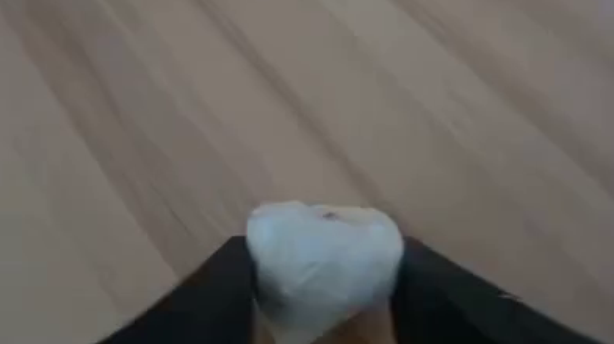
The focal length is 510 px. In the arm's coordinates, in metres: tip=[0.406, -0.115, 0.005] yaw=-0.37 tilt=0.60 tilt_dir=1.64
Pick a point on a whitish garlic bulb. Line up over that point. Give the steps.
Whitish garlic bulb: pixel (323, 258)
Going straight down, the gripper lands at: (327, 257)
Offset right in the image ≈ 0.002 m
Offset up in the image ≈ 0.000 m
Image right, in the arm's axes = (cos(yaw), sin(yaw)) = (cos(-0.37), sin(-0.37)) = (0.932, -0.362)
Image up, in the arm's axes = (-sin(yaw), cos(yaw)) = (0.362, 0.932)
Move = offset right · image right + offset up · image up = 0.002 · (0.932, -0.362) + 0.000 · (0.362, 0.932) = (0.002, -0.001) m
Goal = tip + move = (0.406, -0.115) + (0.002, -0.001) = (0.408, -0.116) m
Length of the move = √(0.002² + (-0.001)²) = 0.002 m
Lined up before moving (within 0.02 m)? 0.002 < 0.02, so yes
